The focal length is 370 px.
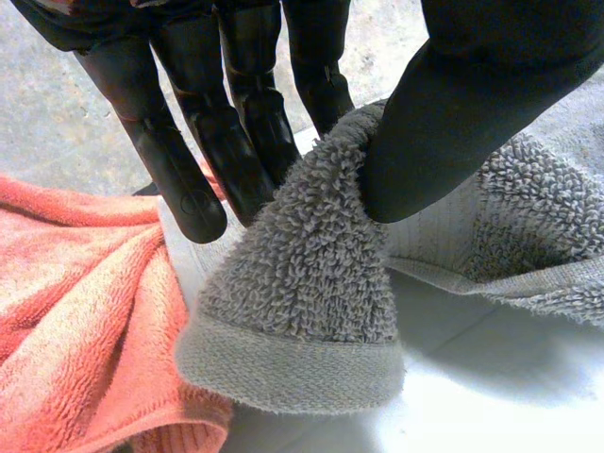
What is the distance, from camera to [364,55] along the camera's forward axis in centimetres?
69.8

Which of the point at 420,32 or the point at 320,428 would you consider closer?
the point at 320,428

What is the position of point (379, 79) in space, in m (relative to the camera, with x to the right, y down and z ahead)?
(0.151, -0.295, 0.727)

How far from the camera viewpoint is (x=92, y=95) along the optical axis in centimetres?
55.8

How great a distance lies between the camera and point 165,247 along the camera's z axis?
10.68 inches

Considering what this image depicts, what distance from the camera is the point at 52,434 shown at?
0.482ft

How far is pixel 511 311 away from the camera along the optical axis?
21.1 cm

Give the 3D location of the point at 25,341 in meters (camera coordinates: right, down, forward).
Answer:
(-0.140, 0.056, 0.186)

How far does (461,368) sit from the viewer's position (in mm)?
193

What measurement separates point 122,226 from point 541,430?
0.322 metres

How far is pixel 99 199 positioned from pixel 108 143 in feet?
0.946

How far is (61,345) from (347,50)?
0.666 meters

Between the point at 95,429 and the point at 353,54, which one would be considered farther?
the point at 353,54

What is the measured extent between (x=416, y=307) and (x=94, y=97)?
56.8 cm

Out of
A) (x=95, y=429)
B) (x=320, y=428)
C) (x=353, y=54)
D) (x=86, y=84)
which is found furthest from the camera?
(x=353, y=54)

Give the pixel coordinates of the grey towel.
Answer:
(302,284)

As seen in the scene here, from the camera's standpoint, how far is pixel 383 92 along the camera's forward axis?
740 millimetres

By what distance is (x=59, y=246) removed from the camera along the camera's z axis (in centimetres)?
27.1
